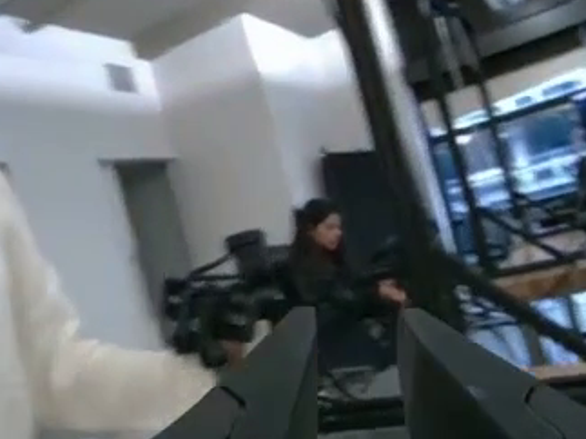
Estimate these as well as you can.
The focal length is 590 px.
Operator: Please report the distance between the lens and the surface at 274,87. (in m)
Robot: Approximately 4.899 m.
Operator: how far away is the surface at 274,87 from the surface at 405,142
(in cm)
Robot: Approximately 421.5 cm.
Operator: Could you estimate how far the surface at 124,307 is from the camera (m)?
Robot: Approximately 4.494 m.
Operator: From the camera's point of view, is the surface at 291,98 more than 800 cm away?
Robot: No.
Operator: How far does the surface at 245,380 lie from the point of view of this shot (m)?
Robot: Approximately 0.074 m.
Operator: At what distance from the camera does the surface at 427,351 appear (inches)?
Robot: Approximately 3.5 in.
